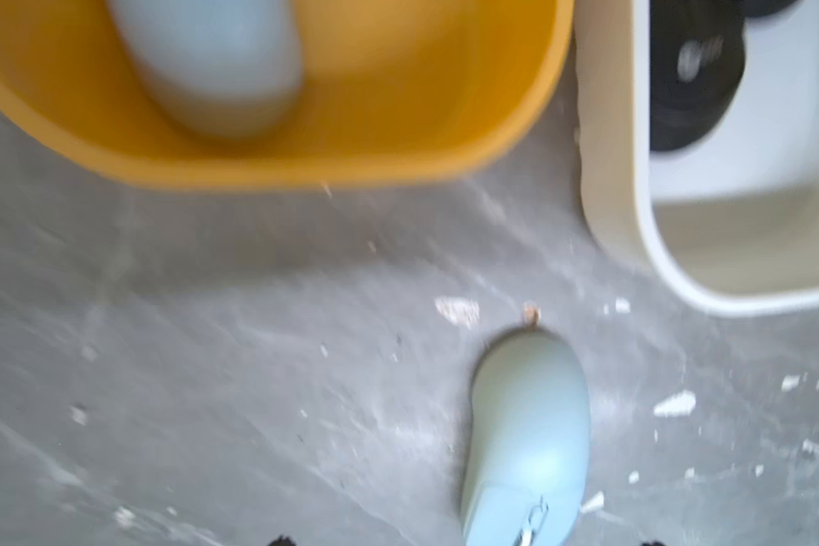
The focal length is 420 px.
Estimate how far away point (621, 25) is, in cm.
13.7
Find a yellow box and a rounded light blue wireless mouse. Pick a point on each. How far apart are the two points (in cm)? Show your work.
Yellow box: at (433, 47), depth ~ 17.5 cm
Rounded light blue wireless mouse: at (529, 448), depth ~ 18.3 cm
Difference across the image ~ 16.4 cm
Depth difference = 18.3 - 17.5 = 0.8 cm
Straight-line distance = sqrt(difference across the image**2 + depth difference**2) = sqrt(16.4**2 + 0.8**2) = 16.4 cm
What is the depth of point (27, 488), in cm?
18.0
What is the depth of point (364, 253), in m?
0.19
